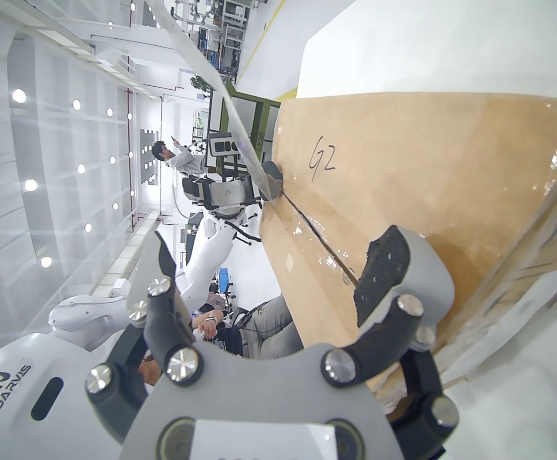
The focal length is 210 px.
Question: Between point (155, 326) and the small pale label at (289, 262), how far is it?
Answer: About 0.208 m

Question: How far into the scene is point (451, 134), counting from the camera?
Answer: About 0.087 m

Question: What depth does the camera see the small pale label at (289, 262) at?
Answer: About 0.266 m

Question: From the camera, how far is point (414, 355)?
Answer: About 0.069 m

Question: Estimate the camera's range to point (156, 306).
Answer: About 0.074 m

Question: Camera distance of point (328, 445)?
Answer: About 0.043 m

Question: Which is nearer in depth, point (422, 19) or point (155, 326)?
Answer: Point (155, 326)

